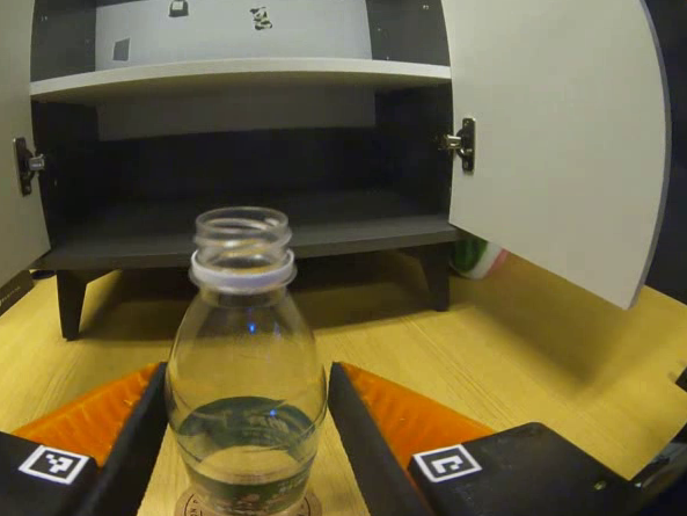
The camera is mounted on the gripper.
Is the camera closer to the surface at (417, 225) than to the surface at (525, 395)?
no
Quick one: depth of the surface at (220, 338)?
Its depth is about 11 cm.
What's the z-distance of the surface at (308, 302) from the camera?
Somewhere near 50 cm.
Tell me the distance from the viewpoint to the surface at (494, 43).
Somewhere near 28 cm.
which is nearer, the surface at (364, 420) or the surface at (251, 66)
The surface at (364, 420).
